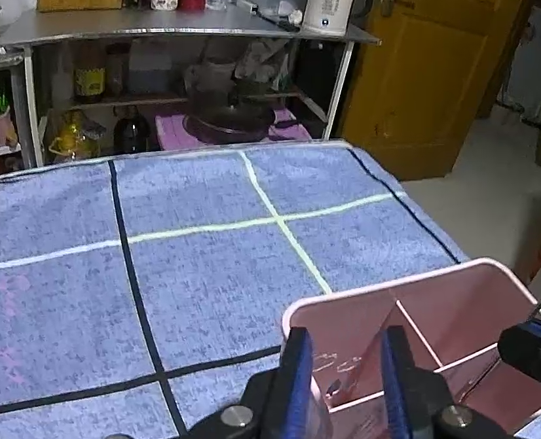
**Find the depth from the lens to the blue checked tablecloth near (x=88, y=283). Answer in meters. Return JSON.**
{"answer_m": 0.33}

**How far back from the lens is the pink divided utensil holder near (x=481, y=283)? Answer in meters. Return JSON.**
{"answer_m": 0.22}

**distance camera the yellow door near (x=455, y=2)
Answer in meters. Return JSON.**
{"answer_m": 1.33}

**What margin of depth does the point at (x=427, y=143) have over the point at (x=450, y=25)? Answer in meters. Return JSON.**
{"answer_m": 0.42}

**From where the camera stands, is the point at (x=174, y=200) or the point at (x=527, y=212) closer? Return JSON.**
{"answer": "point at (x=174, y=200)"}

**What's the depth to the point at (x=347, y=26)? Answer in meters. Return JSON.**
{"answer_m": 1.19}

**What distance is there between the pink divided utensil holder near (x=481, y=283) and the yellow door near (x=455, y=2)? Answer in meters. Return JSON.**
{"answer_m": 1.55}

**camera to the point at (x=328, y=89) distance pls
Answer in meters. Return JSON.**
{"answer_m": 1.44}

